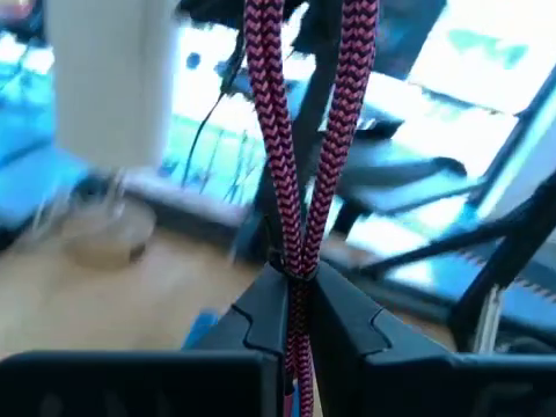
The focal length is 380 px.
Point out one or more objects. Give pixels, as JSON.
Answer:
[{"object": "doubled pink braided cable", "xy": [284, 129]}]

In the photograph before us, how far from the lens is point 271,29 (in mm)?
74

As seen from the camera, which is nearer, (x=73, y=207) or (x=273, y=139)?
(x=273, y=139)

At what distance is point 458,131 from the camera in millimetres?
3097

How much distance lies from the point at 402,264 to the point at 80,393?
64.4 cm

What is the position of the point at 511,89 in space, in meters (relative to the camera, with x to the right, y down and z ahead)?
(1.765, -0.900, 2.923)

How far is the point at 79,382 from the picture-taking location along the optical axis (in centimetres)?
3.5

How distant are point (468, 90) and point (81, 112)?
315.0cm

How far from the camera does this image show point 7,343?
41.9cm

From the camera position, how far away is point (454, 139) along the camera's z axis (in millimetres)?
3129

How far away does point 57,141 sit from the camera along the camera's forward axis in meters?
0.473

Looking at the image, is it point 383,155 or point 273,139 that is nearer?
point 273,139

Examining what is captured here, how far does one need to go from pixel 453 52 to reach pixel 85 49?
119.82 inches

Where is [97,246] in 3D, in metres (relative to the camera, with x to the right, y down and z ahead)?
(-0.274, 0.057, 0.552)

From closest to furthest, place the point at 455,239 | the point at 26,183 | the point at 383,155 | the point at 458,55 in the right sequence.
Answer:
the point at 455,239
the point at 383,155
the point at 26,183
the point at 458,55

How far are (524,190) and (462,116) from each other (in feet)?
2.519

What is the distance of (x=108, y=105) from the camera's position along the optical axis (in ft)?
1.424

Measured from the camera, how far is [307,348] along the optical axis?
100mm
